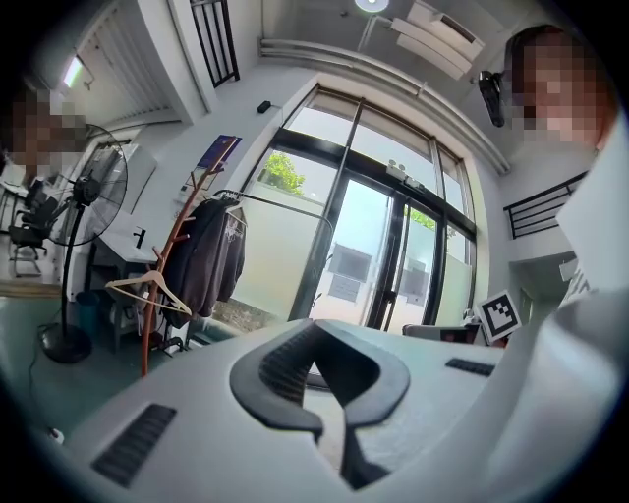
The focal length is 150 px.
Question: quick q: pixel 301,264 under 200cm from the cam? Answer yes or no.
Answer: Yes.

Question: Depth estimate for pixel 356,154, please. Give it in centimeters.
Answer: ~169.8cm.

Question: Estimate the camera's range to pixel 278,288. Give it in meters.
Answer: ~1.393m.

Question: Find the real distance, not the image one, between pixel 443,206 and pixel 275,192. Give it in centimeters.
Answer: ~239.8cm.

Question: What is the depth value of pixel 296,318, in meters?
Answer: ~1.301m.

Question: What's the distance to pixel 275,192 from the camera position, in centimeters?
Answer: ~158.7cm.

